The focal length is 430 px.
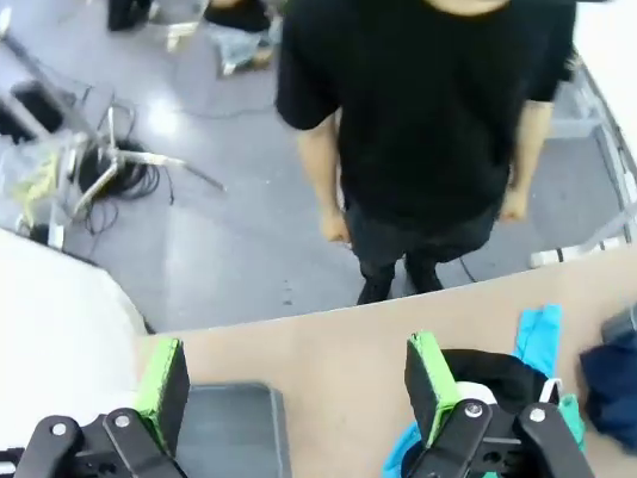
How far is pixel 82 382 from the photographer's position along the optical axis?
114.0cm

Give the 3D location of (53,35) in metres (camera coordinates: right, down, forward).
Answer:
(-1.922, -1.470, 2.478)

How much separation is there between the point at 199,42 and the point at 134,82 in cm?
43.3

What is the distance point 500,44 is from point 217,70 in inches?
75.61

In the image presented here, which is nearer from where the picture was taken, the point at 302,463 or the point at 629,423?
the point at 629,423

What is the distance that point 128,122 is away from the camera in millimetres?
2054

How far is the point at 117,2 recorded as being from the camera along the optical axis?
2.082 meters

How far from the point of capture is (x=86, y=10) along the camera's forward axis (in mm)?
2522

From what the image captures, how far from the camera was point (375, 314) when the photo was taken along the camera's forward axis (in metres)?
0.744

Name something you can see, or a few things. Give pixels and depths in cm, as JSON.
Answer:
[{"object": "blue shirt", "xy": [539, 334], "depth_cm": 68.5}]

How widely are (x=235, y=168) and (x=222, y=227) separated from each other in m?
0.278

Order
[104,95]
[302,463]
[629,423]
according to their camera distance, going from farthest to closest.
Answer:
1. [104,95]
2. [302,463]
3. [629,423]

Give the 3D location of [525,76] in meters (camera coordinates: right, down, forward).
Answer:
(0.270, -0.209, 0.492)

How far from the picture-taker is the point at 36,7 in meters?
2.691

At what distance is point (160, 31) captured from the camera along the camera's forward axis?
228.6 cm

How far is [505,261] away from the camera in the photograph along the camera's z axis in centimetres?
162.2

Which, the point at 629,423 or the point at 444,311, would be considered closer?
the point at 629,423

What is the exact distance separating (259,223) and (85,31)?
2.013 m
